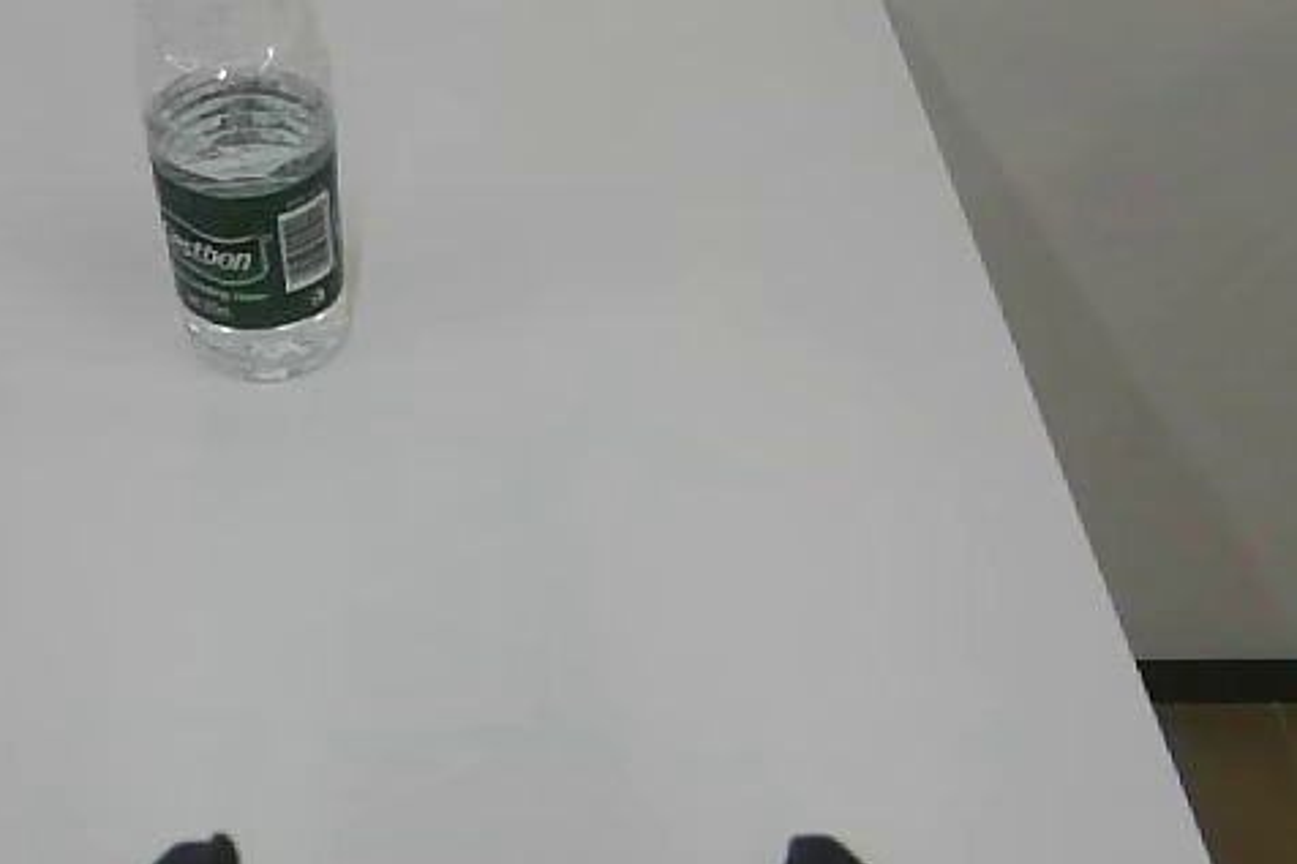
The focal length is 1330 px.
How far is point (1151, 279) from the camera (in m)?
0.858
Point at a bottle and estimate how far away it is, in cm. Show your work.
Position in the image: (249, 200)
Endpoints: (157, 195), (338, 180)
Size in pixels = √((338 - 157)² + (195 - 180)²) = 182 px
Real size ≈ 5.5 cm
Depth = focal length × real size / size in pixels = 1330 × 5.5 / 182 = 40.2 cm
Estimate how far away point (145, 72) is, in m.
0.387
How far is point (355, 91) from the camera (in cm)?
56.5
